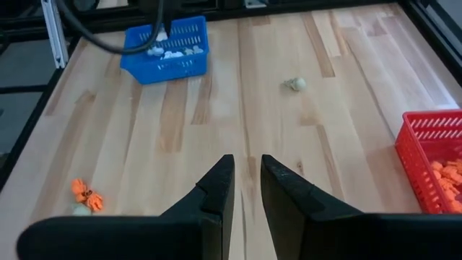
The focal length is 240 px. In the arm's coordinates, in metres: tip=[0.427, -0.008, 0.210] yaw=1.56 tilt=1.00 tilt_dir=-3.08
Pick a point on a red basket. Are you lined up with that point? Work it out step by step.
Red basket: at (429, 141)
Going straight down, the gripper lands at: (260, 250)
Offset right in the picture ≈ 0.244 m
Offset up in the picture ≈ 0.129 m
Picture right, in the arm's axes = (cos(yaw), sin(yaw)) = (cos(1.56), sin(1.56)) = (0.011, 1.000)
Picture up, in the arm's axes = (-sin(yaw), cos(yaw)) = (-1.000, 0.011)
Move = offset right × picture right + offset up × picture up = 0.244 × (0.011, 1.000) + 0.129 × (-1.000, 0.011) = (-0.126, 0.245) m
New position = tip + move = (0.427, -0.008) + (-0.126, 0.245) = (0.301, 0.237) m
Distance to move = √((-0.126)² + 0.245²) = 0.276 m
Lined up (within 0.02 m)? 0.276 ≥ 0.02, so no
